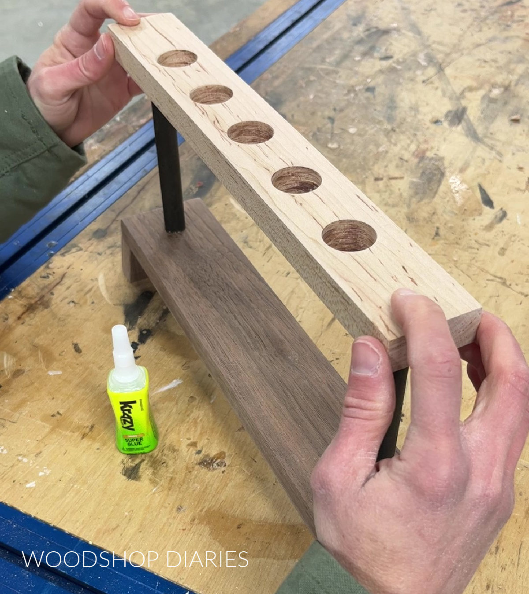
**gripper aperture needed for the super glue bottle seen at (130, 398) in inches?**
0.9 inches.

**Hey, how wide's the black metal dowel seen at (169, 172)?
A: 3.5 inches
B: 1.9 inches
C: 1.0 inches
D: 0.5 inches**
D: 0.5 inches

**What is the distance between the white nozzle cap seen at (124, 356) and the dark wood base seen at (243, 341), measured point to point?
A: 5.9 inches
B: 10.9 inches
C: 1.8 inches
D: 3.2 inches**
D: 3.2 inches

